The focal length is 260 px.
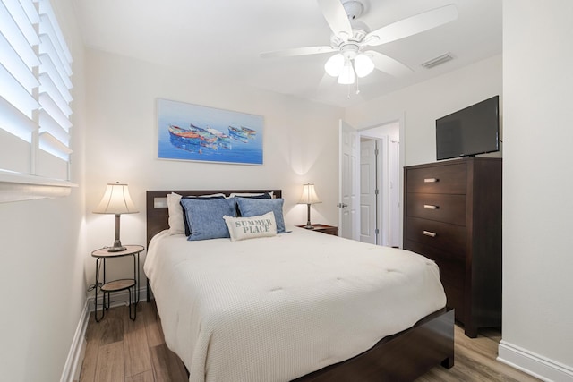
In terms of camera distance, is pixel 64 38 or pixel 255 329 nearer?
pixel 255 329

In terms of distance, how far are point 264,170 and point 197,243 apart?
64.0 inches

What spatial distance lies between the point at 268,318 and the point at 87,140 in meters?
2.56

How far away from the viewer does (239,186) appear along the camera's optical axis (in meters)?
3.32

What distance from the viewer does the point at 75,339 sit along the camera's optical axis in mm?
1744

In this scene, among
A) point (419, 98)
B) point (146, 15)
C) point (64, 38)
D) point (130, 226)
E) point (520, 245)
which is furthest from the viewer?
point (419, 98)

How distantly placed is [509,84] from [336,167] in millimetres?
2574

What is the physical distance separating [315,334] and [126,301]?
94.8 inches

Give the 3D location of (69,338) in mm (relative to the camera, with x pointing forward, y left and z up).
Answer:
(1584, 1307, -890)

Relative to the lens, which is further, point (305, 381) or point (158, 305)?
point (158, 305)

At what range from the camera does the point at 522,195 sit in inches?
67.6

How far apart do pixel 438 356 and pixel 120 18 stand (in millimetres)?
3304

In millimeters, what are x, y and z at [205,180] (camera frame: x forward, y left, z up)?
(3107, 957, 127)

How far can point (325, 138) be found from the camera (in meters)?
4.12

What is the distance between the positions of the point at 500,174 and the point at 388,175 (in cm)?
311

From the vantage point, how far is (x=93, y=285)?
8.32 ft

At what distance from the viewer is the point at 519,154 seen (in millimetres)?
1734

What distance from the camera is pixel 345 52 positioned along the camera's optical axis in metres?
1.93

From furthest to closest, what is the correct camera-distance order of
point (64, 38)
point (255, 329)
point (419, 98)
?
point (419, 98)
point (64, 38)
point (255, 329)

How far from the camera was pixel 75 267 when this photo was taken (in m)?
1.93

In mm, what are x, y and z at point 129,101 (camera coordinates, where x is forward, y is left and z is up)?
(2699, 1612, 919)

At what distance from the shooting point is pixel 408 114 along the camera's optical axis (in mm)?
3453

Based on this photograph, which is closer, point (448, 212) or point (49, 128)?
point (49, 128)
